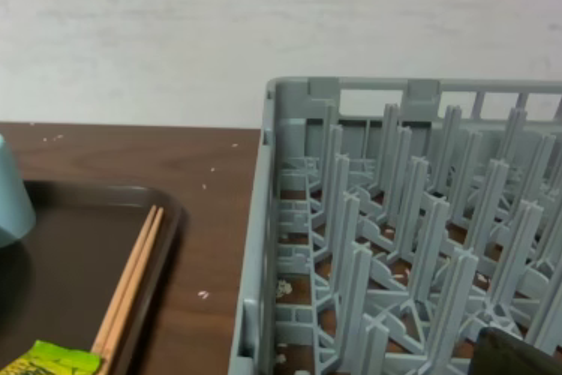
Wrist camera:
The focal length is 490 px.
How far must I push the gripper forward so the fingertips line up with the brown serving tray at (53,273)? Close to 24.4 cm.
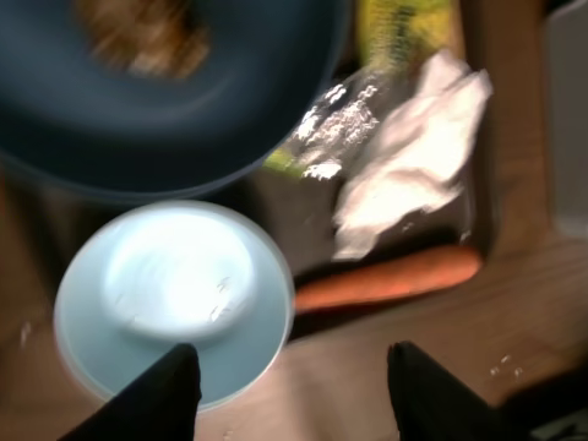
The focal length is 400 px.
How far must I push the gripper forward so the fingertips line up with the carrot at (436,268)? Close to 15.5 cm.
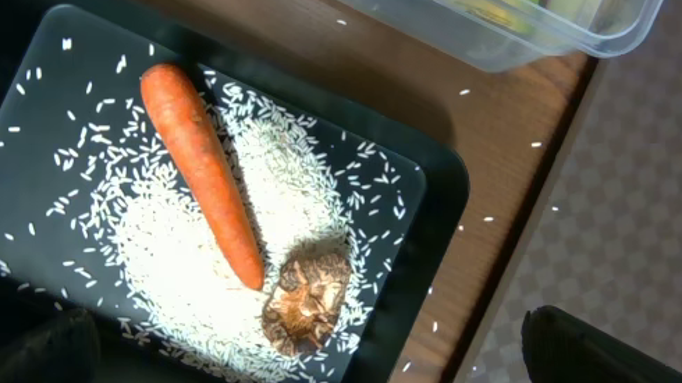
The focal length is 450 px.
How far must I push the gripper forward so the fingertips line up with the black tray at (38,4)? Close to 19.6 cm.
